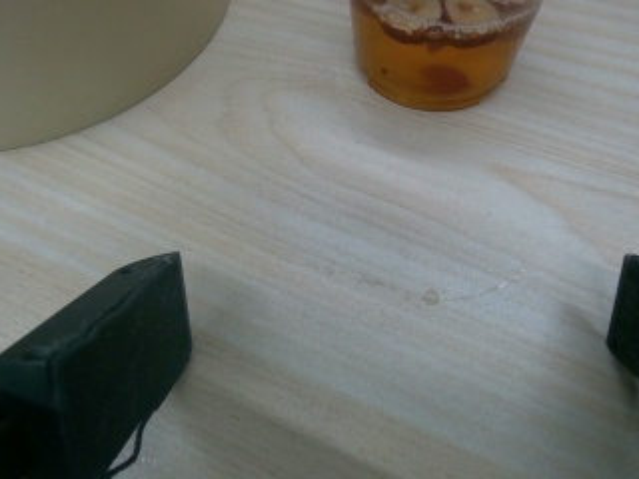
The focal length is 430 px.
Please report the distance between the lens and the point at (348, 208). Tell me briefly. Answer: The scene depth at the point at (348, 208) is 4.4 in.
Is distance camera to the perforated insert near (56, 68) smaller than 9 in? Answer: Yes
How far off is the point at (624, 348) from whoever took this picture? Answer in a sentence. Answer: Measured from the camera, the point at (624, 348) is 3.1 in away.
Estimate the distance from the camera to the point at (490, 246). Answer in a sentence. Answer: Looking through the camera, the point at (490, 246) is about 4.1 in away.
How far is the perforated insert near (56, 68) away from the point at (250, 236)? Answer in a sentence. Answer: The straight-line distance between the perforated insert near (56, 68) and the point at (250, 236) is 2.5 in.
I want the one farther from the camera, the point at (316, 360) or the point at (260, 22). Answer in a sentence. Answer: Of the point at (316, 360) and the point at (260, 22), the more distant from the viewpoint is the point at (260, 22).
